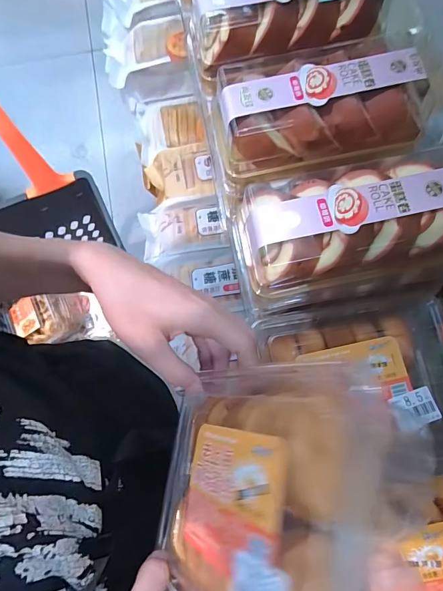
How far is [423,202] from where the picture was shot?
1.018ft

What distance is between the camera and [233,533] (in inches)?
7.26

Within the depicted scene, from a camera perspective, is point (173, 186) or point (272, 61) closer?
point (272, 61)

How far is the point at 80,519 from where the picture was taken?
10.95 inches

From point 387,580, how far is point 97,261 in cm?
34.3

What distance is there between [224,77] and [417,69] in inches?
6.93

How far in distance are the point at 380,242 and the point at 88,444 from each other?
0.299 m

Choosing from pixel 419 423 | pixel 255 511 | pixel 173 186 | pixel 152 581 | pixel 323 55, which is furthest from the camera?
pixel 173 186

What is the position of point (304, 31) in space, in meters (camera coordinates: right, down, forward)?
(0.085, -0.268, 0.399)

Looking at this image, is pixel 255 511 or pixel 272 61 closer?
pixel 255 511

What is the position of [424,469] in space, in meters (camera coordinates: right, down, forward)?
(0.176, 0.151, 0.313)

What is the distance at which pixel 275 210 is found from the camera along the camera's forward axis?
327 millimetres

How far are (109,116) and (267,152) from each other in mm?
1384

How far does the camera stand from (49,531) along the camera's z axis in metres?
0.233

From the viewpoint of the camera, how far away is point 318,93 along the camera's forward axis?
0.345 metres

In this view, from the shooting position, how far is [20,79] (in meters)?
1.707

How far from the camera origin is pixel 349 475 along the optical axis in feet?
0.574

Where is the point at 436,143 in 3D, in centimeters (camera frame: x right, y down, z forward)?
(22.1, -15.5, 39.2)

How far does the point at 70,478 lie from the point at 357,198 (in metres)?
0.314

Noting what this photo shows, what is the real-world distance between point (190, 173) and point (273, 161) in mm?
368

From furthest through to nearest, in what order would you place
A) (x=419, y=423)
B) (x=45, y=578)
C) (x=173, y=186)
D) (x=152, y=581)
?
1. (x=173, y=186)
2. (x=419, y=423)
3. (x=45, y=578)
4. (x=152, y=581)

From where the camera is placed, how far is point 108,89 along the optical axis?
1.503 meters

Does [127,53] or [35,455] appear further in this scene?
[127,53]
